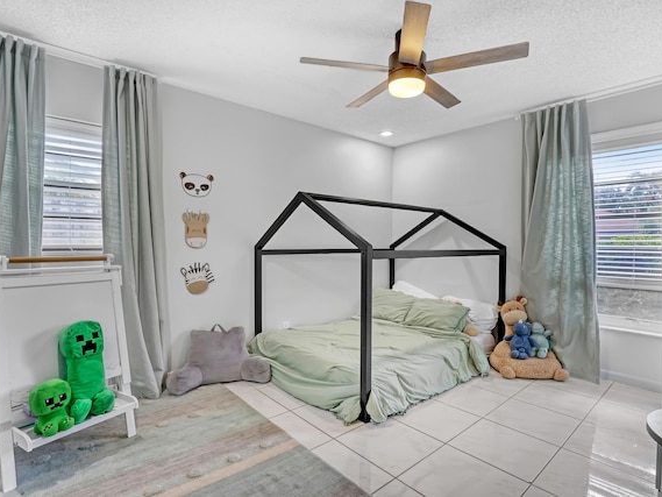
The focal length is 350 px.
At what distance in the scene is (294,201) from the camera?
2754mm

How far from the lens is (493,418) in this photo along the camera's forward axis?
2.31 m

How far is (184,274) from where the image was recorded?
2.85 meters

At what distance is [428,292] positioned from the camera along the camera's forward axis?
13.4 ft

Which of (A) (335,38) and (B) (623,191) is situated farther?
(B) (623,191)

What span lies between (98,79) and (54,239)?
117 centimetres

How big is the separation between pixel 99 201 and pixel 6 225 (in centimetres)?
57

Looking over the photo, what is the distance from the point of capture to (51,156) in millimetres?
2338

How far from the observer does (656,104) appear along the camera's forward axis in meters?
2.76

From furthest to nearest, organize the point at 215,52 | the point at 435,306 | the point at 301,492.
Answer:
the point at 435,306, the point at 215,52, the point at 301,492

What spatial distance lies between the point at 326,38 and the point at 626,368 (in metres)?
3.39

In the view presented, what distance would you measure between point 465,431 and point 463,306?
4.50 feet

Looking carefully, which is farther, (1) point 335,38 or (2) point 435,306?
(2) point 435,306

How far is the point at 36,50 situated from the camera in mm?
2136

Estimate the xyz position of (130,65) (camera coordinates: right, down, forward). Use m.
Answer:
(-1.43, -1.31, 2.48)

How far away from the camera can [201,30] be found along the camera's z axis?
6.76 feet

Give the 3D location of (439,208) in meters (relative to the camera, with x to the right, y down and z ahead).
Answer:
(1.24, -0.45, 4.06)

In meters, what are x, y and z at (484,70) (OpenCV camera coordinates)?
(1.10, -1.27, 2.54)

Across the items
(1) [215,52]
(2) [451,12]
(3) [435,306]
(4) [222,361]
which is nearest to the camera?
(2) [451,12]

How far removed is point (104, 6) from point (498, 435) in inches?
128

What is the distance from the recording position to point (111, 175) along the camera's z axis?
7.87ft

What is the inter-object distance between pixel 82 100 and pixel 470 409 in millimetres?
3434

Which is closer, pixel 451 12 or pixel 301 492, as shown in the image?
pixel 301 492
